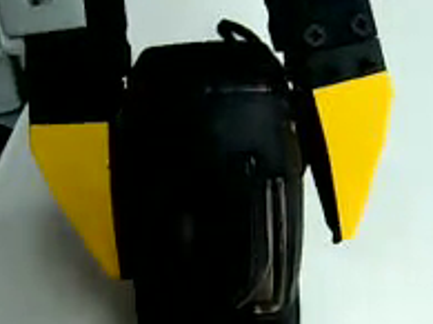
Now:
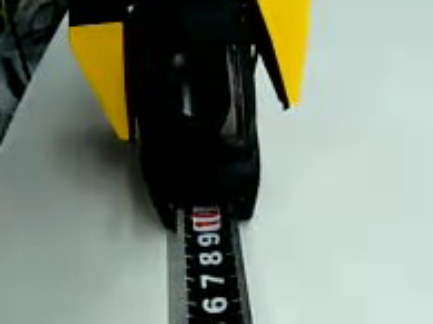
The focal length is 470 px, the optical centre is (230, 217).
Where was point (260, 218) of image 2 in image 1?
out of view
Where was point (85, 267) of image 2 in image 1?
out of view
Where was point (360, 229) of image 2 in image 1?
out of view
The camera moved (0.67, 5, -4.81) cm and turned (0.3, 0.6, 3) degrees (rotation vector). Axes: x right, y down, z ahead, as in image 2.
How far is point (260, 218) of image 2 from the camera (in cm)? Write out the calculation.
Same point in image 1: out of view, so can't triangulate
Estimated depth: about 19.4 cm
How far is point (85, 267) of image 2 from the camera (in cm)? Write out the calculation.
Same point in image 1: out of view, so can't triangulate
Estimated depth: about 17.9 cm
